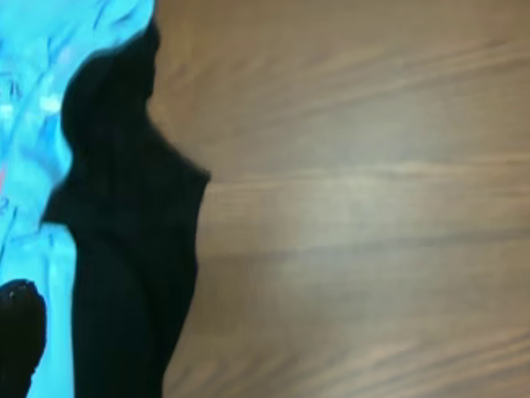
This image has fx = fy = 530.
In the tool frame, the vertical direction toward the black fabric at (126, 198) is down.
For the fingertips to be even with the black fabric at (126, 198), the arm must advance 33.6cm.
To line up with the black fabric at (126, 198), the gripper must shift left.
